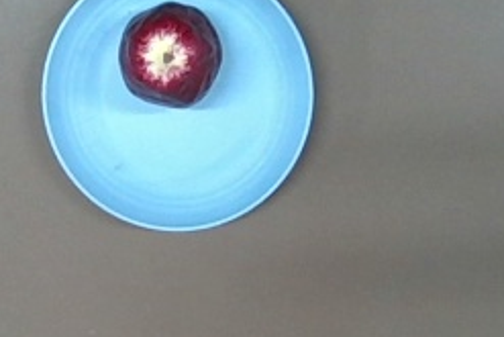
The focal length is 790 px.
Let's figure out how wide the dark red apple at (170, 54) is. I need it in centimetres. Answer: My estimate is 6.7 cm.
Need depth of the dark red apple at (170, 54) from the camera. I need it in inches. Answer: It's roughly 20.2 in from the lens.
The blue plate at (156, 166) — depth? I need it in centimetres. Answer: Depth: 61.1 cm.
